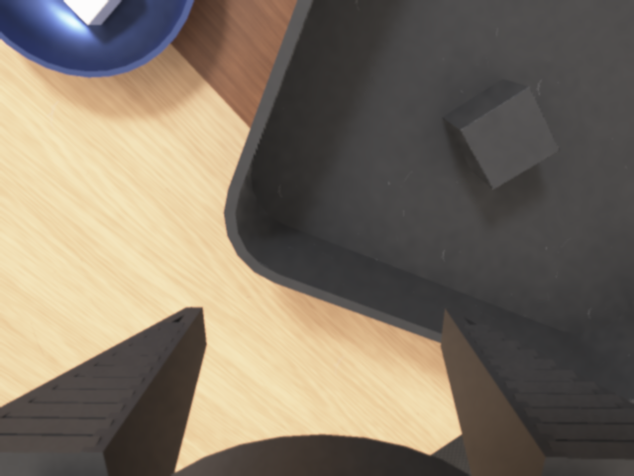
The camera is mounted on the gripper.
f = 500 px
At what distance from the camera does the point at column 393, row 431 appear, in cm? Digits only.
39.4
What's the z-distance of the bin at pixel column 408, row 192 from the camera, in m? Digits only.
0.314
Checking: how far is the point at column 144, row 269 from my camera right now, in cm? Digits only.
33.6
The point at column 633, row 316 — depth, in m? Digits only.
0.342
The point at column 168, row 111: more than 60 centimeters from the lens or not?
No.
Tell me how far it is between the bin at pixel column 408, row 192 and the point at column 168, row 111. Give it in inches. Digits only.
6.0
